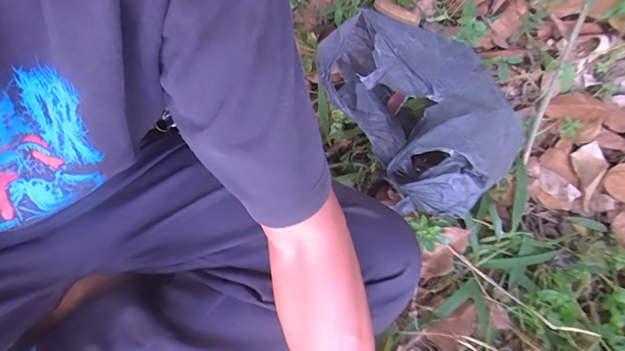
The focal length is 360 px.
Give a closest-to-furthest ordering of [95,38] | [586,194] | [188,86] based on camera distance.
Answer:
[95,38], [188,86], [586,194]

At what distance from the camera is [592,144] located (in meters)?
0.603

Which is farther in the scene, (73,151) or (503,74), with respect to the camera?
(503,74)

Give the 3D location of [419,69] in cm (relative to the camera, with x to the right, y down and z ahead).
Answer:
(13.2, -13.3, 44.8)

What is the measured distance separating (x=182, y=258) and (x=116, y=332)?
10.3 centimetres

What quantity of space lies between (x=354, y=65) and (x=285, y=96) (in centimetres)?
31.8

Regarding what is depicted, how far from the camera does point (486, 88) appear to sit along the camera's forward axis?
1.453 feet

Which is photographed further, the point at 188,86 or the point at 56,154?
the point at 56,154

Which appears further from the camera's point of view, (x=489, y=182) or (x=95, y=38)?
(x=489, y=182)

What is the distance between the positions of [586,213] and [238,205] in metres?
0.536

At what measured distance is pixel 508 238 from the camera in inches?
20.54

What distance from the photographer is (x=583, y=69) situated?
65.4 cm

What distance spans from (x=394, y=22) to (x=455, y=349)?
0.436 m

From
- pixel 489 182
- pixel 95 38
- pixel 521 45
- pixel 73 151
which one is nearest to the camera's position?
pixel 95 38

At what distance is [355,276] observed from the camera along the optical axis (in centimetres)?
28.7

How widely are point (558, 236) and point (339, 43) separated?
43.2 cm

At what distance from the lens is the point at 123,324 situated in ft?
1.221

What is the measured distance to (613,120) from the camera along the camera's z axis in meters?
0.608

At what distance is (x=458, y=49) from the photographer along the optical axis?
474mm

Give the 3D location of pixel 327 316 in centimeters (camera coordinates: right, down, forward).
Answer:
(1.1, 10.5, 26.8)

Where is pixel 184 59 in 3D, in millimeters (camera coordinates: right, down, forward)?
(-72, -65, 193)

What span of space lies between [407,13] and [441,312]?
1.650ft

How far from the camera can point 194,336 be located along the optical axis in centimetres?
35.1
